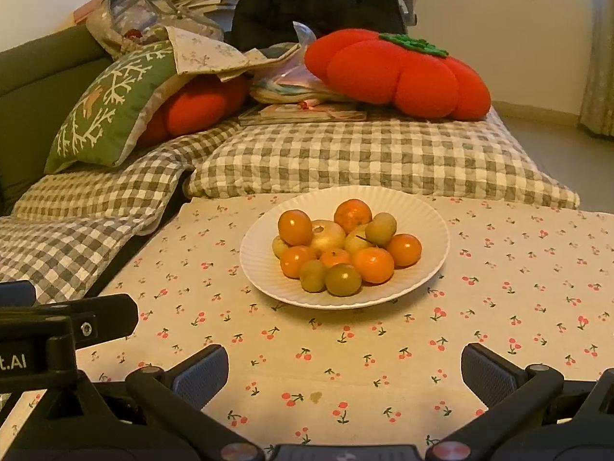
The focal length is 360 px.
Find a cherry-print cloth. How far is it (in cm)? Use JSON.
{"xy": [582, 293], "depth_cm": 32.7}
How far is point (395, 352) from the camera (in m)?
0.293
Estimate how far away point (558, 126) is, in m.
1.940
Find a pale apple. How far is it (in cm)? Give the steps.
Location: (327, 234)
Endpoints: (313, 237), (345, 241)
Size in the image = sqrt((345 - 313)^2 + (241 - 237)^2) = 32 px
Actual size: about 3.2 cm
Distance = focal length * actual size / size in the image = 360 * 3.2 / 32 = 36.0 cm
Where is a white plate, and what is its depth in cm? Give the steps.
Location: (418, 219)
Endpoints: (240, 250), (449, 245)
Size in the image = sqrt((449 - 240)^2 + (250 - 245)^2) = 209 px
Actual size: about 20.8 cm
Distance = focal length * actual size / size in the image = 360 * 20.8 / 209 = 35.8 cm
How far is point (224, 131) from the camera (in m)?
0.693
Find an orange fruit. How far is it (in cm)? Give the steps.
Location: (375, 265)
Endpoints: (364, 248), (386, 281)
Size in the image = sqrt((386 - 364)^2 + (281 - 248)^2) = 40 px
Actual size: about 3.4 cm
Distance = focal length * actual size / size in the image = 360 * 3.4 / 40 = 30.6 cm
